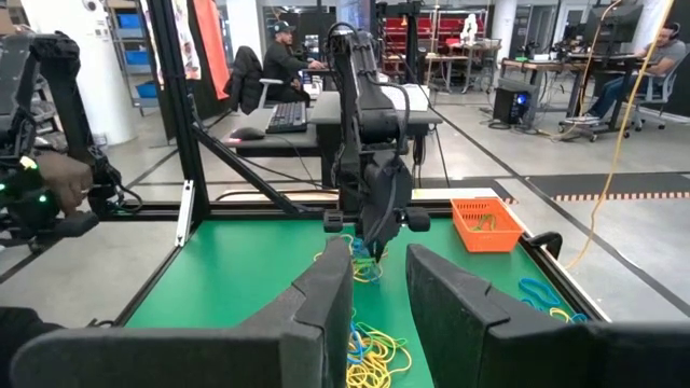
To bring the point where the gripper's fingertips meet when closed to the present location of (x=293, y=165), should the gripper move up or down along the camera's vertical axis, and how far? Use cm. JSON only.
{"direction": "up", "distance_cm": 12.5}

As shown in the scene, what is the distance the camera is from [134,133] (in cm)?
391.4

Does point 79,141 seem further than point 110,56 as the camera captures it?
No

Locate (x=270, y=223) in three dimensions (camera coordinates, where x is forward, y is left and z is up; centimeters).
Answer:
(81.9, 18.3, -6.5)

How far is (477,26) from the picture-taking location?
15.771 ft

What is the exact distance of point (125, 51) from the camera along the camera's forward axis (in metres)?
4.132

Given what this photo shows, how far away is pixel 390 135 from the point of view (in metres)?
0.545

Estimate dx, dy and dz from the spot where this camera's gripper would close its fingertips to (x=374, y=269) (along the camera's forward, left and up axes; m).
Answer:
(0.545, -0.038, -0.119)

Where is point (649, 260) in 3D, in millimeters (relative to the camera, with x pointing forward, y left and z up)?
(2022, -1752, -375)

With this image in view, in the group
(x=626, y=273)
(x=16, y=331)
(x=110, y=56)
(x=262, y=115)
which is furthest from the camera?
(x=110, y=56)

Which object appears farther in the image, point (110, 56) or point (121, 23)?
point (121, 23)

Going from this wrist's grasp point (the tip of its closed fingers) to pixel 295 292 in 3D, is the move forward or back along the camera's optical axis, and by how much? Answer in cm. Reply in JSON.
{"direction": "back", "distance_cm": 3.9}

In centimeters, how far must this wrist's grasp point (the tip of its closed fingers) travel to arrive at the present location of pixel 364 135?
44.0

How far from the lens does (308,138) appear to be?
1217mm

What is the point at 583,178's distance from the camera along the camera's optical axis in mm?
3105

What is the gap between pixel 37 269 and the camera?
2095 mm

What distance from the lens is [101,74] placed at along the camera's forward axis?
3374 millimetres

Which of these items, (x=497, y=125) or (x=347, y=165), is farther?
(x=497, y=125)

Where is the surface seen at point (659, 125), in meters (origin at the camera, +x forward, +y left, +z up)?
(4.570, -4.086, 0.926)

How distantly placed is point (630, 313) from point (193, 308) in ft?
6.443

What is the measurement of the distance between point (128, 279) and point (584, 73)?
427.3 cm

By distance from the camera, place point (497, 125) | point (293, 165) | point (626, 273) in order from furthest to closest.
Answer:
point (497, 125), point (626, 273), point (293, 165)

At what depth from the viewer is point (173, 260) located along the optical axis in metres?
0.691

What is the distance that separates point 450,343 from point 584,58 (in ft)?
14.150

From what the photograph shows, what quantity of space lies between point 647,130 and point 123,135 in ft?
20.567

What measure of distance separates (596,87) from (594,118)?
34.4 centimetres

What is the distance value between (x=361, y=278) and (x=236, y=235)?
1.021ft
